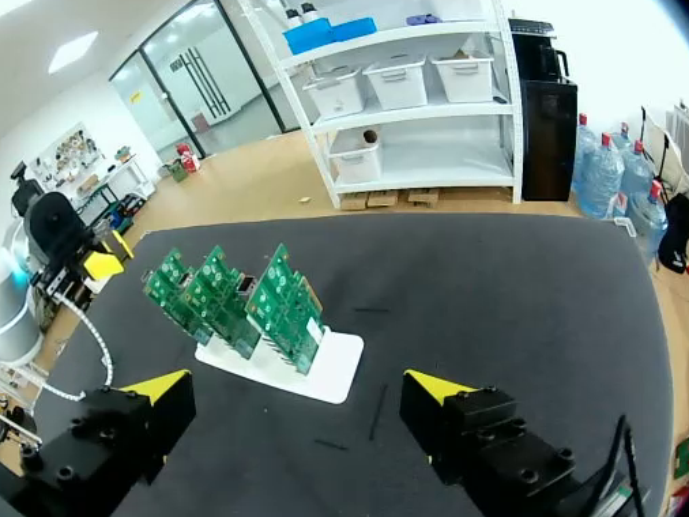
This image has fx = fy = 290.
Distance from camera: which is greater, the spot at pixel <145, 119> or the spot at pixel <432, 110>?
The spot at pixel <145, 119>.
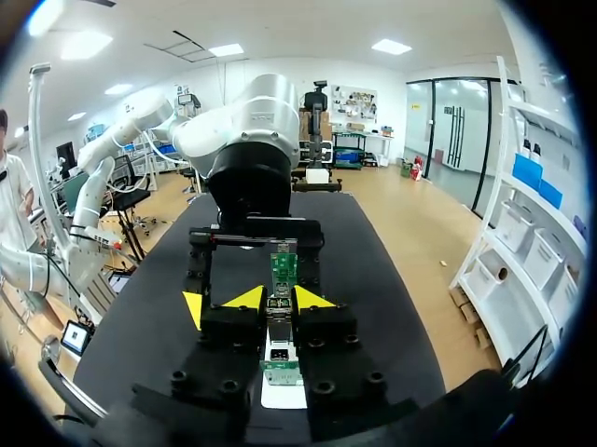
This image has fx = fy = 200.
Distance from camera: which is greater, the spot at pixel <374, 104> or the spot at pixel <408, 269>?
The spot at pixel <374, 104>.
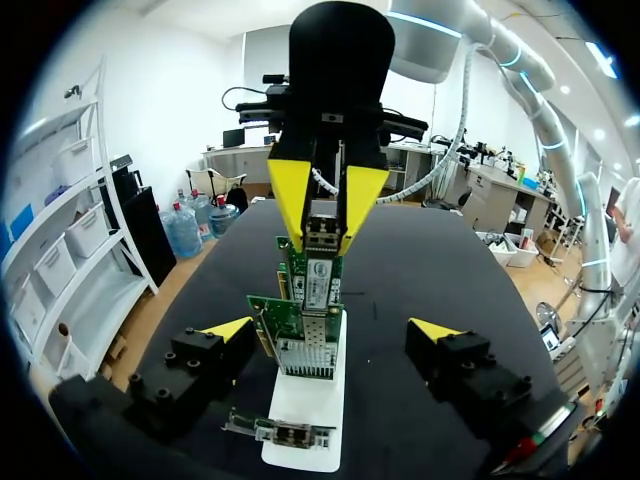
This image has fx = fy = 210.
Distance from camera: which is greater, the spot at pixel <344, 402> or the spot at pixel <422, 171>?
The spot at pixel <422, 171>.
